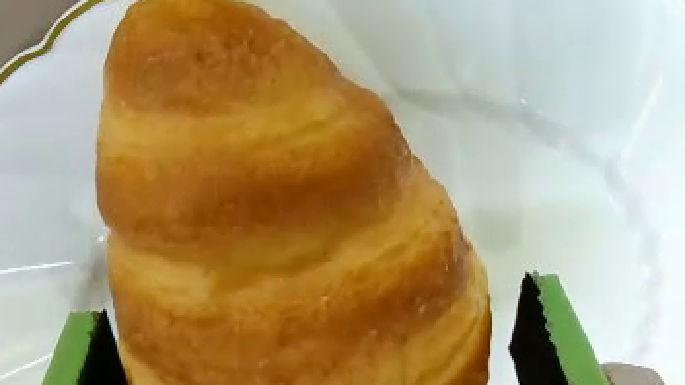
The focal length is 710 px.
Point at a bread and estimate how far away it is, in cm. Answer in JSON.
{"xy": [287, 245], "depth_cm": 10.1}
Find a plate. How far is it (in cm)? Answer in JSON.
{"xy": [647, 129], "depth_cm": 13.3}
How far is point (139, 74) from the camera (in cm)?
10.1
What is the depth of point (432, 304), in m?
0.110
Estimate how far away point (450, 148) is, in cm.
13.7
